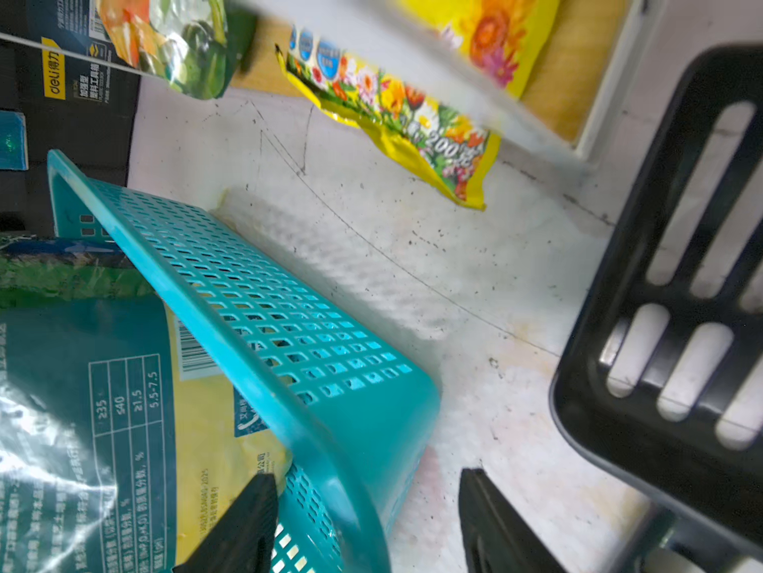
**Would you say the black slotted scoop is left or right of the gripper? Answer in JSON.**
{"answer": "right"}

**From where this photo was taken, how far away is the black slotted scoop? Give it in cm. Answer in JSON.**
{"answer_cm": 10.6}

**which way in the cam pic up or down so the jaws face the black slotted scoop
Answer in JSON.**
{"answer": "up"}

